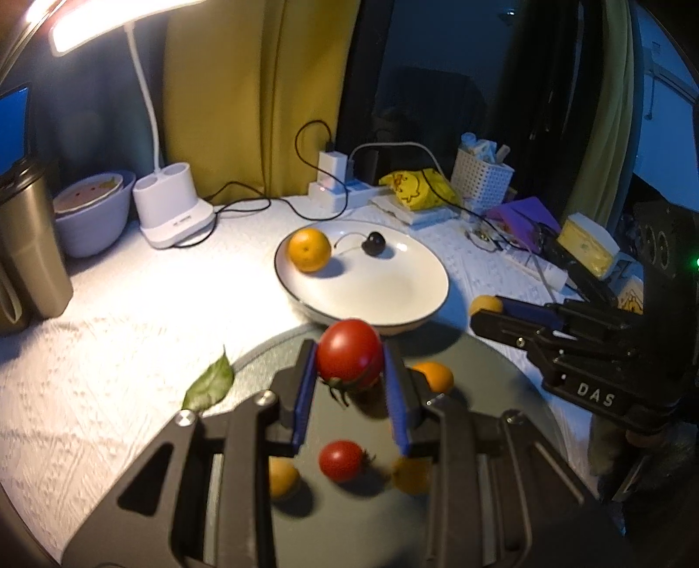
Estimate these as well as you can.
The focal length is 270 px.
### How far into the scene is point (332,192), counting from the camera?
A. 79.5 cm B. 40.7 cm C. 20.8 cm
B. 40.7 cm

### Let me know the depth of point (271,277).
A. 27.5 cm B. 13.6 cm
A. 27.5 cm

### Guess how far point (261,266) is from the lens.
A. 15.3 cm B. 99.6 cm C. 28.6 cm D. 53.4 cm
C. 28.6 cm

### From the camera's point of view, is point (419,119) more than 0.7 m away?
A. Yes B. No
B. No

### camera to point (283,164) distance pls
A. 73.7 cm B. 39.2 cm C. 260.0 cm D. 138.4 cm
B. 39.2 cm

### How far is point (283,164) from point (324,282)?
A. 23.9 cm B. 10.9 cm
A. 23.9 cm

